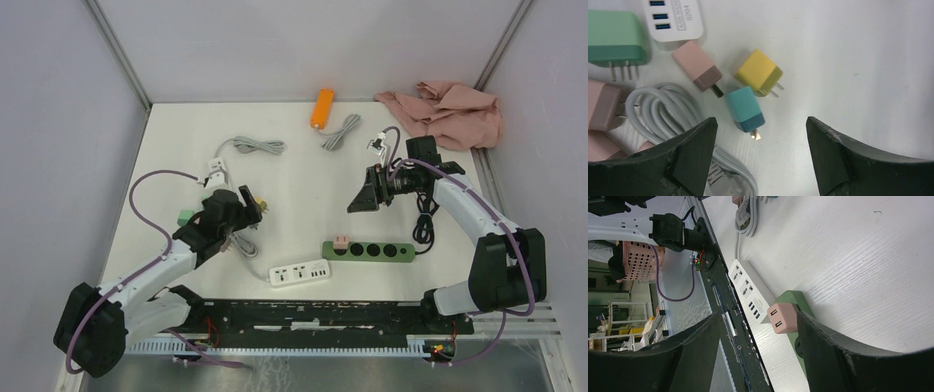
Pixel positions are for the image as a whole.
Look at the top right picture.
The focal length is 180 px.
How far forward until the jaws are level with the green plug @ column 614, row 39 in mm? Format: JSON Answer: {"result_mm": 59}
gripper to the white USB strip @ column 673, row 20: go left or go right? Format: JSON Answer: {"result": "left"}
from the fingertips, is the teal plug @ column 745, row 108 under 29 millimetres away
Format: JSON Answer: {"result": false}
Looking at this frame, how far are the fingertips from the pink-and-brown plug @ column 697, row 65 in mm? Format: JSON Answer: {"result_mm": 81}
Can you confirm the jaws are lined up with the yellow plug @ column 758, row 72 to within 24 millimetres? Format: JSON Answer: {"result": true}
